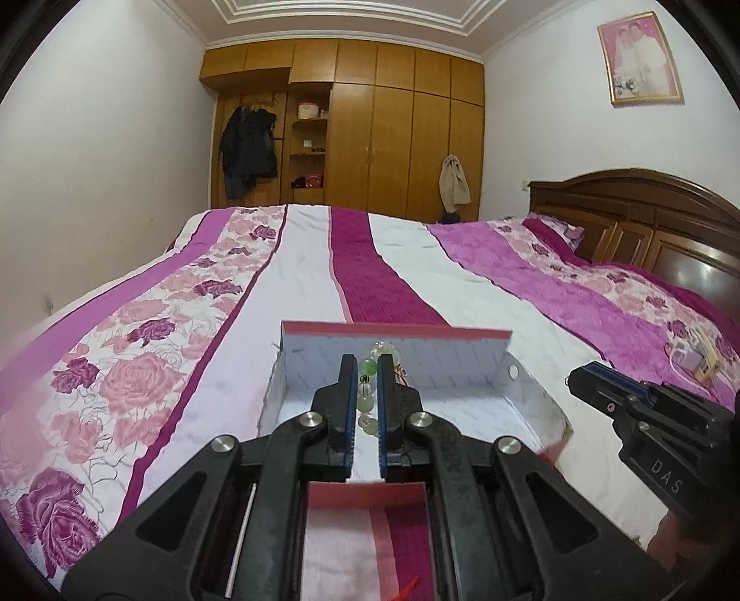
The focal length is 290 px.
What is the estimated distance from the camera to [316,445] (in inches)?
2.72

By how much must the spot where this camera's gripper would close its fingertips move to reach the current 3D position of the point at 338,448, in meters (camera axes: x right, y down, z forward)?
(-0.007, 0.006, -0.063)

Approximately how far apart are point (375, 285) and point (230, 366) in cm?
41.6

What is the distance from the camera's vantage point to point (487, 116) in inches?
91.90

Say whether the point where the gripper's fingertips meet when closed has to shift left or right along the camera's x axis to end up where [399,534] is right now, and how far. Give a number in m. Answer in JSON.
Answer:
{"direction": "right", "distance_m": 0.025}

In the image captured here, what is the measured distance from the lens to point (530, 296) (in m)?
0.680

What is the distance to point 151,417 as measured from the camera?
215mm

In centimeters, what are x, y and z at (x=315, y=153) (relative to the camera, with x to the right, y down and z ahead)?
(-47.9, -135.3, 246.5)

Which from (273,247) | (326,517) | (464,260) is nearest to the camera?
(326,517)

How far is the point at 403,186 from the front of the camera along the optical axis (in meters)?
2.553

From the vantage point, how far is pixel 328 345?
0.296 m

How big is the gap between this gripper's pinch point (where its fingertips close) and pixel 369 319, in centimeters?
37.0

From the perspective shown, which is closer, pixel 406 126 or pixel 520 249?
pixel 520 249

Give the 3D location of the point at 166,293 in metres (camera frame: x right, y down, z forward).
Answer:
(-0.428, -0.002, 0.504)

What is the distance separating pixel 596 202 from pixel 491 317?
4.503 feet

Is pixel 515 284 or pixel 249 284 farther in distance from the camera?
pixel 515 284

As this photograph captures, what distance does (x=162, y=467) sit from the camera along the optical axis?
165 millimetres

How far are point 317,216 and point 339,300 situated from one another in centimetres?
76.9

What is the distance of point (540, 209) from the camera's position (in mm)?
1667

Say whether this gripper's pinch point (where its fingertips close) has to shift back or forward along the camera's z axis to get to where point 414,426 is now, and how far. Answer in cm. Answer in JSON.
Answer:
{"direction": "back", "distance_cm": 5.9}

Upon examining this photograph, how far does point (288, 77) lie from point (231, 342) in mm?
3019

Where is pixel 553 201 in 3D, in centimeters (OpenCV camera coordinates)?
(128.6, -63.2, 154.8)

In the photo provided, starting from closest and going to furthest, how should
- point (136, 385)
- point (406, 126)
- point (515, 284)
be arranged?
point (136, 385) < point (515, 284) < point (406, 126)

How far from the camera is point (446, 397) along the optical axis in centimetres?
31.1

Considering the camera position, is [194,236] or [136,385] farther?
[194,236]

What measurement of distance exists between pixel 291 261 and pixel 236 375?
553mm

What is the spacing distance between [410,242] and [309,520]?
42.84 inches
